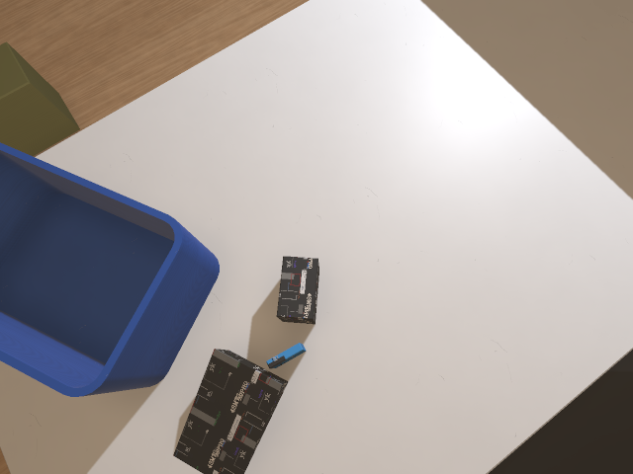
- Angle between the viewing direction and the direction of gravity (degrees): 18 degrees
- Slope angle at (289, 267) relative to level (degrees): 0 degrees
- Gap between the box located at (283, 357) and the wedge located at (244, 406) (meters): 0.006 meters
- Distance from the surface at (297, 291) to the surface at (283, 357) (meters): 0.064 meters
